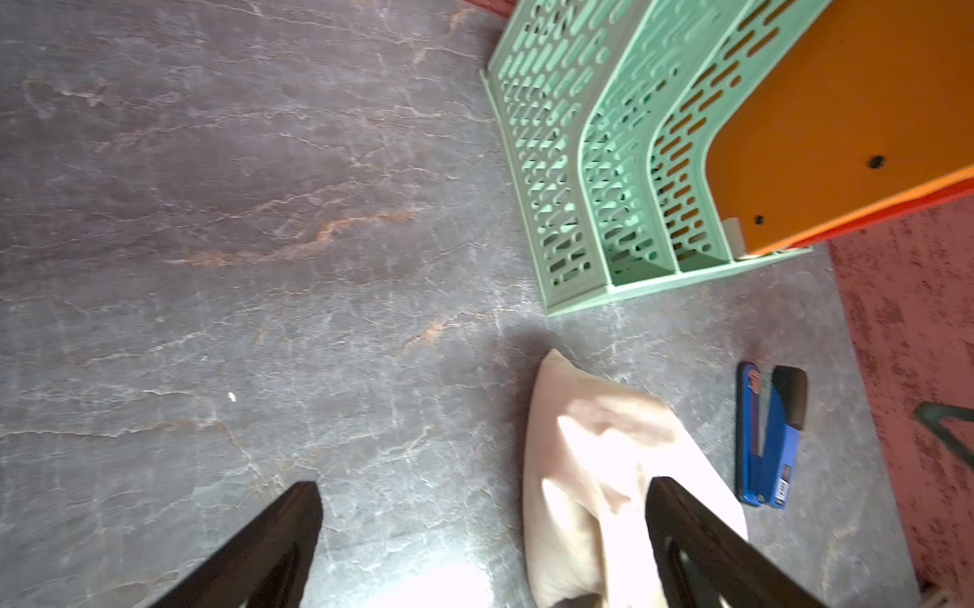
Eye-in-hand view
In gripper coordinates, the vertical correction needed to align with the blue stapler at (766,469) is 23.7 centimetres down.
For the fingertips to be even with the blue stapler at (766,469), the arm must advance 19.5 centimetres.
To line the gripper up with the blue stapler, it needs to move 31.2 centimetres to the right.
